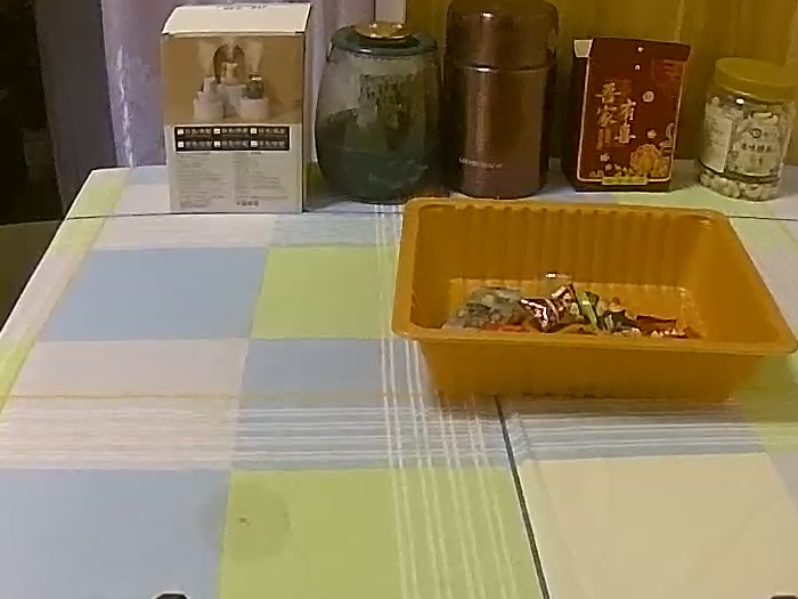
(1) Depth estimate for the small jar at pixel (746, 129), please. No need to be exact. Don't use digits.
Solution: eighty-four centimetres
(2) Verify: width of the orange tray > 20 centimetres? Answer yes or no.
Solution: yes
(3) So how far away from us is the white box at pixel (233, 62) in this picture? No need to be exact. Don't use digits.
Solution: sixty-nine centimetres
